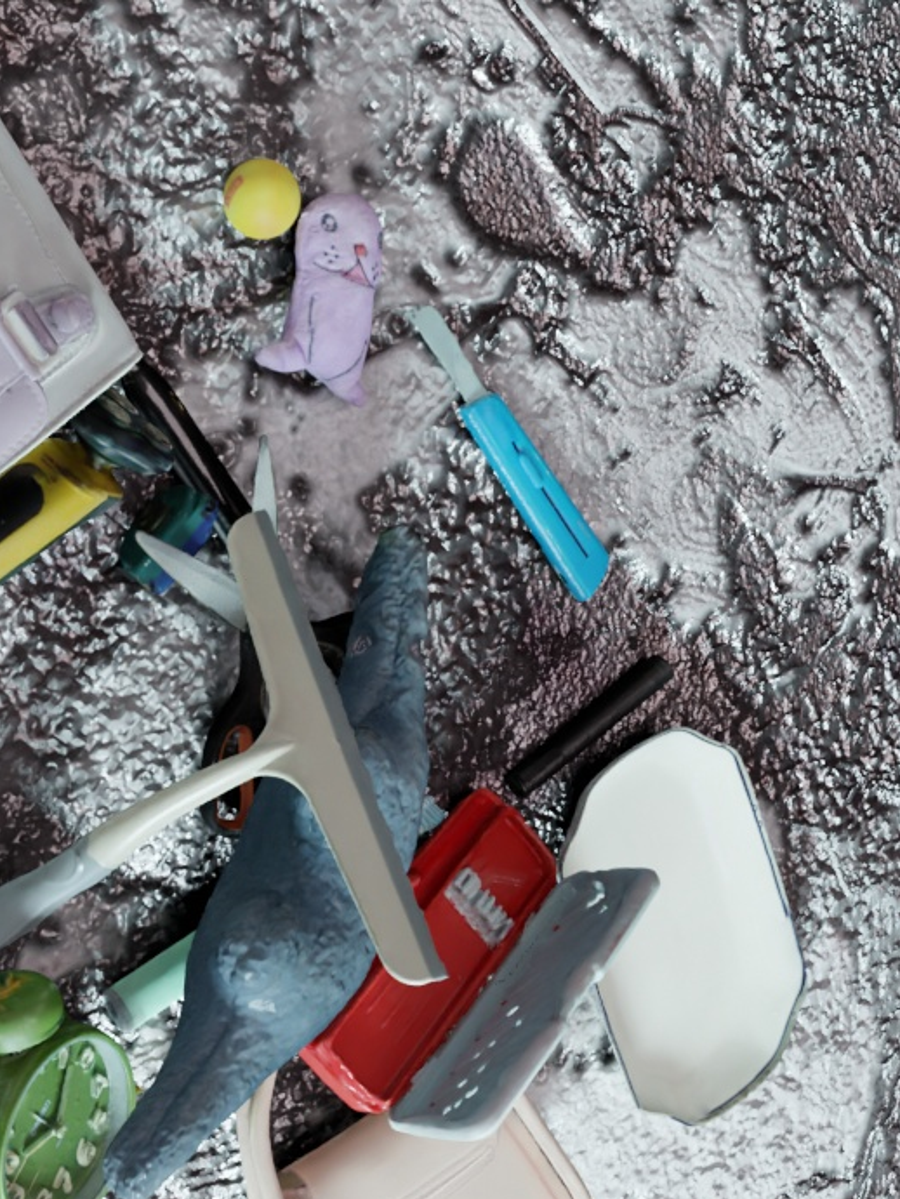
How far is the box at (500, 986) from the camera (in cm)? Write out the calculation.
Opposite edges: (534, 834), (357, 1111)
Actual size across the line of sight ≈ 18.0 cm
Apparent size = sqrt((534 - 357)^2 + (1111 - 834)^2) = 329 px
Focal length ≈ 1590 px
Distance = focal length * actual size / apparent size = 1590 * 18.0 / 329 = 87.0 cm
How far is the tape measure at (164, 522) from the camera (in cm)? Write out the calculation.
Opposite edges: (199, 492), (133, 580)
Actual size across the line of sight ≈ 5.6 cm
Apparent size = sqrt((199 - 133)^2 + (580 - 492)^2) = 110 px
Distance = focal length * actual size / apparent size = 1590 * 5.6 / 110 = 80.9 cm
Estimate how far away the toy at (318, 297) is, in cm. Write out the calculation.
Opposite edges: (359, 195), (304, 374)
Actual size across the line of sight ≈ 10.0 cm
Apparent size = sqrt((359 - 304)^2 + (374 - 195)^2) = 187 px
Distance = focal length * actual size / apparent size = 1590 * 10.0 / 187 = 85.0 cm
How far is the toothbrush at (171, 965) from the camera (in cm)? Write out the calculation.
Opposite edges: (108, 1018), (434, 802)
Actual size across the line of sight ≈ 21.7 cm
Apparent size = sqrt((434 - 108)^2 + (1018 - 802)^2) = 391 px
Distance = focal length * actual size / apparent size = 1590 * 21.7 / 391 = 88.2 cm
